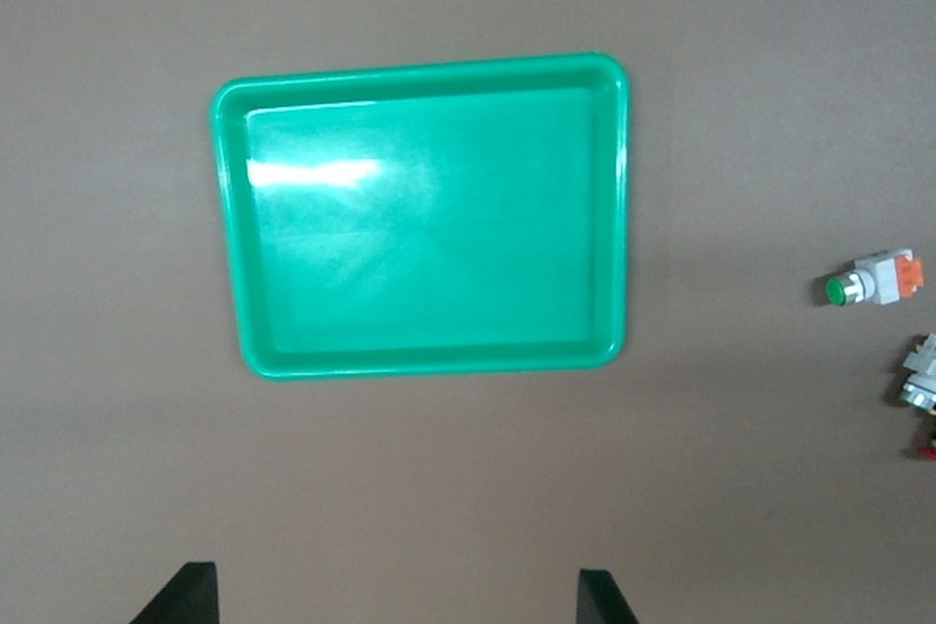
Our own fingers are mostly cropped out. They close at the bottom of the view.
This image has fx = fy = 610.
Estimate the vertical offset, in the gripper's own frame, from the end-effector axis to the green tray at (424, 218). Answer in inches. Up: 6.5 in
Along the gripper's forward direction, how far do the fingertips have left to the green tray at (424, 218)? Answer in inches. Approximately 15.0 in
